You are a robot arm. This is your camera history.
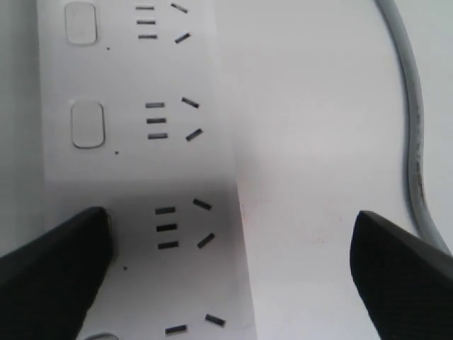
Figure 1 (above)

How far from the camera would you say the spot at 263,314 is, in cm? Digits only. 15.7
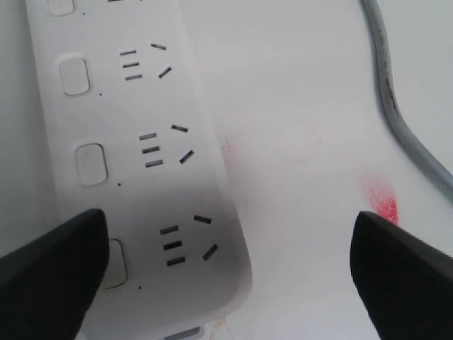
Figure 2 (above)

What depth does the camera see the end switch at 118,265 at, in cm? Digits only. 13.4
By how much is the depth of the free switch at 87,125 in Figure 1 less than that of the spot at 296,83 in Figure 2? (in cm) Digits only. 7.9
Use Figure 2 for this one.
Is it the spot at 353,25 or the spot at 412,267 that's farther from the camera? spot at 353,25
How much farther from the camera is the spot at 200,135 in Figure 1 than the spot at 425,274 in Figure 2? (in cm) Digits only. 4.8
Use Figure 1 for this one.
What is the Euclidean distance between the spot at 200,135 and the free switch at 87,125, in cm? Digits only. 4.0
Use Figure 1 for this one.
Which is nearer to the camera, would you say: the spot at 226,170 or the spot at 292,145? spot at 226,170
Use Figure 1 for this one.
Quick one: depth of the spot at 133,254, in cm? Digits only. 11.9
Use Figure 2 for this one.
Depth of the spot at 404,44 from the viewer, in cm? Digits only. 21.3
